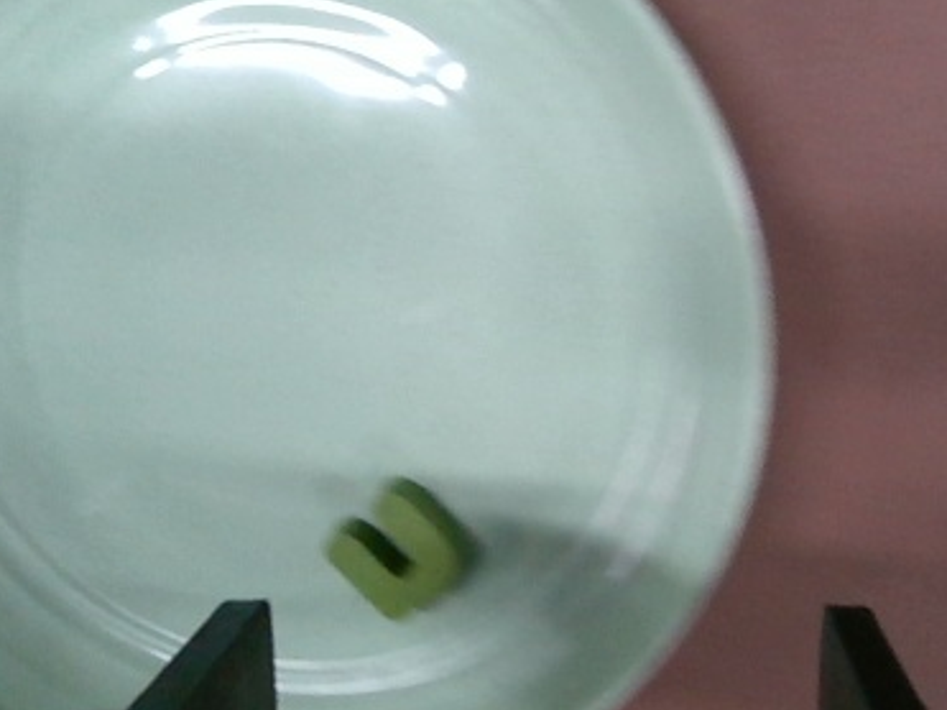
* **forward gripper travel left to the green plate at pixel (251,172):** 1.8 inches.
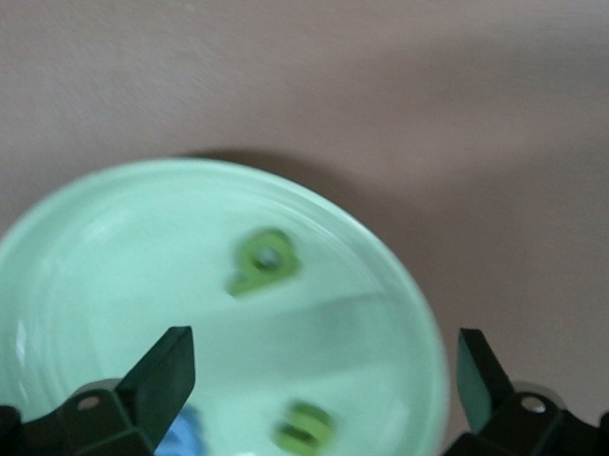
* **forward gripper travel left to the green plate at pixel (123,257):** 1.5 inches.
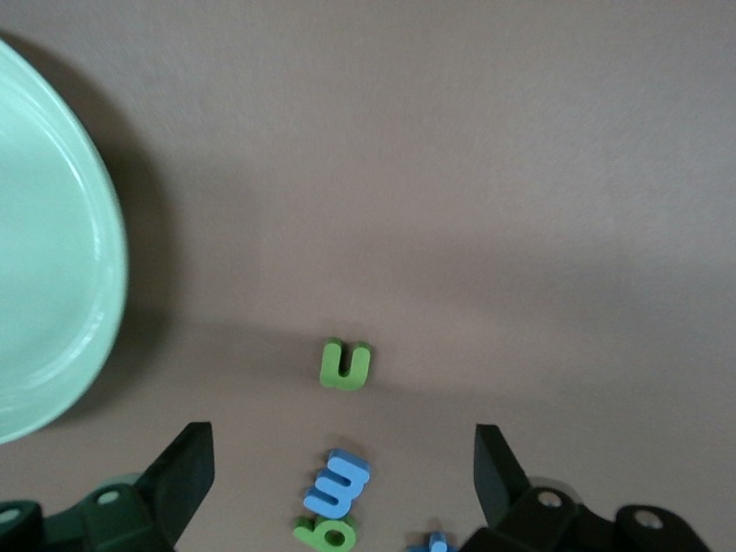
* **forward gripper travel left to the green plate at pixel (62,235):** 1.9 inches.
